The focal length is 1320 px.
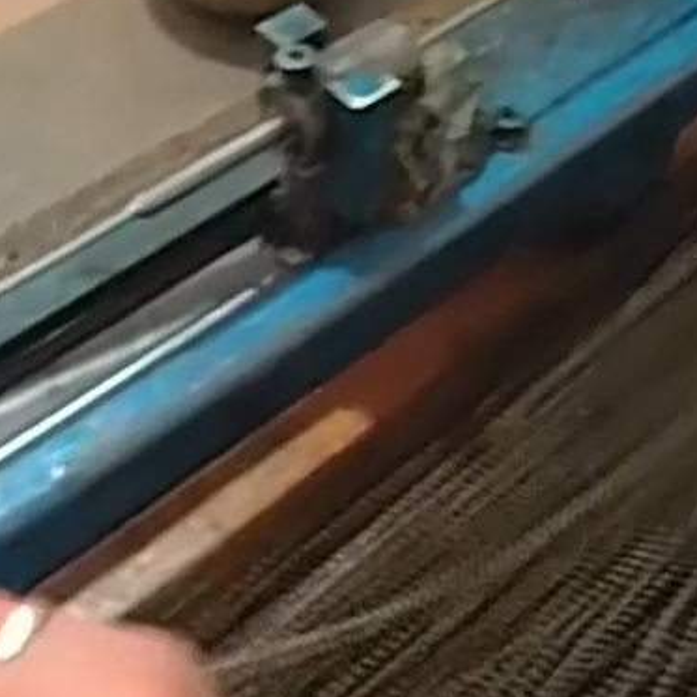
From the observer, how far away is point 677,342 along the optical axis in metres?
0.525

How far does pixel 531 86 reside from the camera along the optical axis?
0.504 metres

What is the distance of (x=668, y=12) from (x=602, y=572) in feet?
0.766

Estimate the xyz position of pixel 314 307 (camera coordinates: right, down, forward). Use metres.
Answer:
(-0.011, -0.014, 0.443)

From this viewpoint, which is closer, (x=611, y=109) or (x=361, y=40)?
(x=361, y=40)

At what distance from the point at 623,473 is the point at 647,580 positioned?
0.044m

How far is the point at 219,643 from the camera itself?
16.88 inches

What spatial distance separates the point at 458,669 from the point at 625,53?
0.816 ft

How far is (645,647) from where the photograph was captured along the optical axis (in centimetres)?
44.5

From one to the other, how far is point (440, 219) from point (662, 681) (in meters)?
0.171

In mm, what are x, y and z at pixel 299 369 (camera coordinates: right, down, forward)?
(-16, 7, 445)

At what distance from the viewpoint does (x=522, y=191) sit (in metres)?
0.477

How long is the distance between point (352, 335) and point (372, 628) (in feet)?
0.320

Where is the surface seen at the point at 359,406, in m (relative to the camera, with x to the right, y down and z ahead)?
(0.005, 0.023, 0.531)

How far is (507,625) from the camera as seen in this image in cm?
44.8

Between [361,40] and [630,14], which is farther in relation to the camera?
[630,14]

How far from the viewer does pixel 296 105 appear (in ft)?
1.497

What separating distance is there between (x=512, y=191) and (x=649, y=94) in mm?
81

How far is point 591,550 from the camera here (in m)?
0.467

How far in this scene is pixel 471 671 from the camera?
1.433ft
